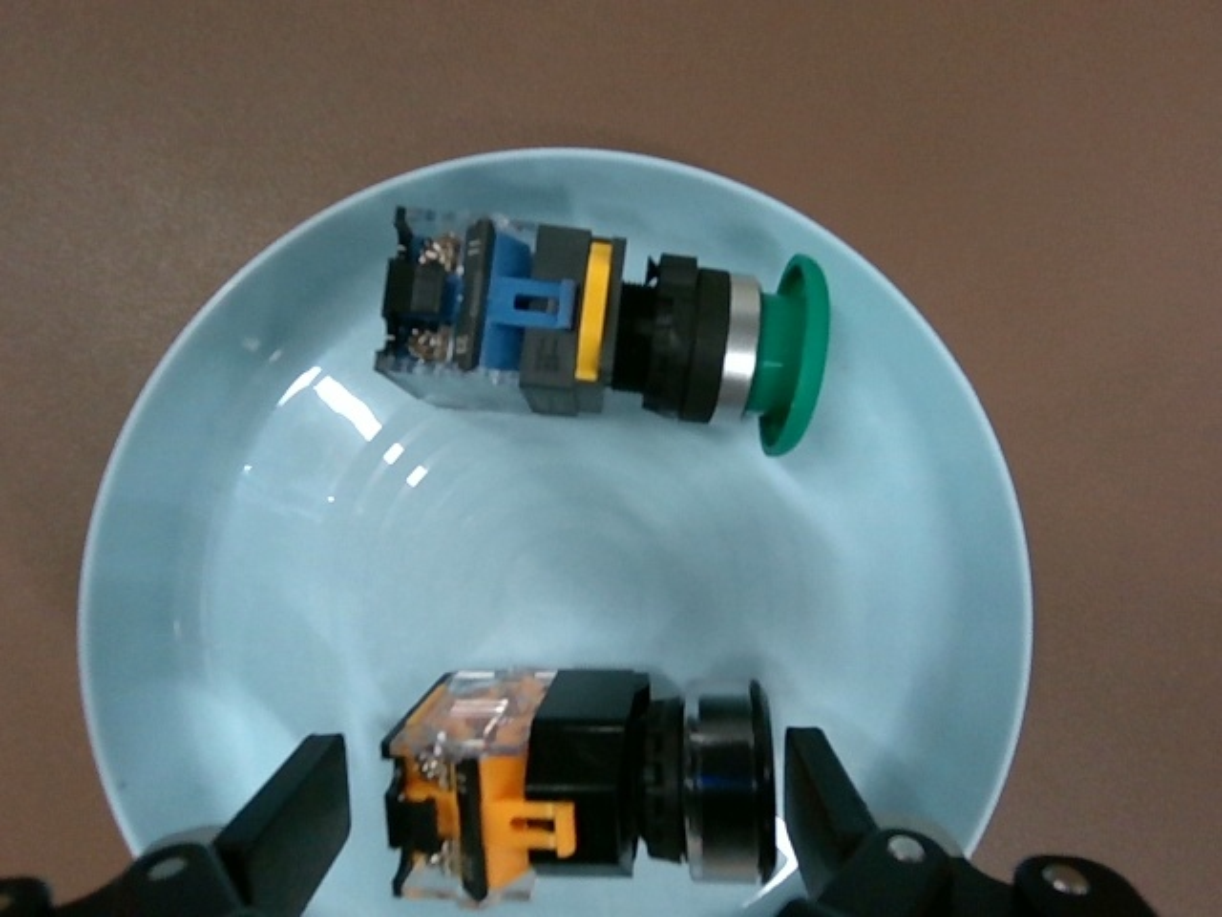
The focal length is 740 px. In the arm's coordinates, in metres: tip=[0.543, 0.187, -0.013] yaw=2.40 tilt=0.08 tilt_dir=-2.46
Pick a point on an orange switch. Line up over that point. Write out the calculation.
Orange switch: at (573, 784)
Going straight down, the gripper lands at: (570, 746)
Error right in the image ≈ 0.003 m
Error up in the image ≈ 0.010 m (measured in the arm's xy plane; from this camera angle, the point appears below the landing spot)
Image right, in the arm's axes = (cos(yaw), sin(yaw)) = (cos(2.40), sin(2.40)) = (-0.737, 0.675)
Image up, in the arm's axes = (-sin(yaw), cos(yaw)) = (-0.675, -0.737)
Move = error right × image right + error up × image up = 0.003 × (-0.737, 0.675) + 0.010 × (-0.675, -0.737) = (-0.009, -0.005) m
New position = tip + move = (0.543, 0.187) + (-0.009, -0.005) = (0.534, 0.182) m
Length of the move = √((-0.009)² + (-0.005)²) = 0.010 m
Lined up to begin with (within 0.02 m)? 0.010 < 0.02, so yes
